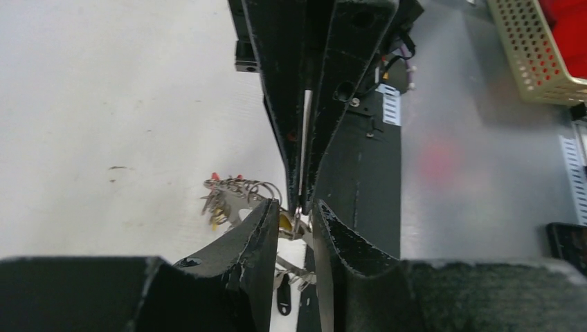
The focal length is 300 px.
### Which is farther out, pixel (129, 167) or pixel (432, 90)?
pixel (432, 90)

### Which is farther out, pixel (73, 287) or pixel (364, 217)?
pixel (364, 217)

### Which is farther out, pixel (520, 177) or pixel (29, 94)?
pixel (520, 177)

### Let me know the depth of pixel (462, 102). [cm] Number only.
51.6

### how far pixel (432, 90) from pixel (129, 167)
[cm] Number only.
47.0

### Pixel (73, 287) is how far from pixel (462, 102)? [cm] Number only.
58.9

